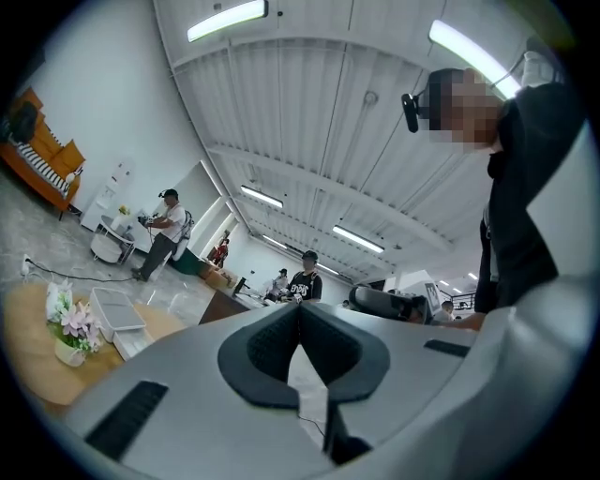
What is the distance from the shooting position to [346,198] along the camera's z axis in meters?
2.21

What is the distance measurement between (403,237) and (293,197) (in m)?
2.58

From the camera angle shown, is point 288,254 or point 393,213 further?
point 288,254

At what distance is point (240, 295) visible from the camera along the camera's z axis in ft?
4.76

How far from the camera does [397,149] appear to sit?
1.34 metres

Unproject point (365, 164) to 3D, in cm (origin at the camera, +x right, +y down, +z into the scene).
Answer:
(92.7, -100.0, 174.0)

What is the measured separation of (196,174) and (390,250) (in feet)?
17.44

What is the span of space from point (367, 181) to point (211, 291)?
14.277 ft

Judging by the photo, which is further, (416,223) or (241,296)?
(416,223)

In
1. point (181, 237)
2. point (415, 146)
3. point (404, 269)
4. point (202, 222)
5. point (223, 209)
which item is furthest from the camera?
point (223, 209)

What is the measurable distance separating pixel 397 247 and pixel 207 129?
4.64 metres

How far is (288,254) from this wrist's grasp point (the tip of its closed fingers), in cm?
516.3

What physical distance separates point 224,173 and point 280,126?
8.428ft

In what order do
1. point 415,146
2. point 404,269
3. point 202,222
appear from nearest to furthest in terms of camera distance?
point 415,146, point 404,269, point 202,222

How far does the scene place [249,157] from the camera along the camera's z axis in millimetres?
2452

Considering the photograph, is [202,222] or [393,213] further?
[202,222]

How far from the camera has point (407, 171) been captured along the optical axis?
1.48 metres

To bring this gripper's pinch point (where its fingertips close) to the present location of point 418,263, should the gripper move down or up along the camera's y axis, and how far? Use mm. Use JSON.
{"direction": "down", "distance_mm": 608}

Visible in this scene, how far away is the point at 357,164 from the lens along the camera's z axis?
1.80m

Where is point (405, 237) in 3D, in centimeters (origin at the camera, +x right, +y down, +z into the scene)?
(220.0, 3.7, 250.1)

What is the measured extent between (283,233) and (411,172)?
14.269 feet

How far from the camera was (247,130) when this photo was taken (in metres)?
2.06

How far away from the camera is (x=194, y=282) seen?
2999mm

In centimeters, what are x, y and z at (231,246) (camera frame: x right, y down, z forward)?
(-261.8, 39.6, 512.6)

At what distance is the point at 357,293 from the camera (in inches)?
7.14

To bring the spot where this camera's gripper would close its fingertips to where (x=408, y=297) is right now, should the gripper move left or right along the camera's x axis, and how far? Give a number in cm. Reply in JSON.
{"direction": "right", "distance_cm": 16.7}

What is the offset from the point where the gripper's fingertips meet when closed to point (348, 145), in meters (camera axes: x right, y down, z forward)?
(0.649, -1.254, 1.519)
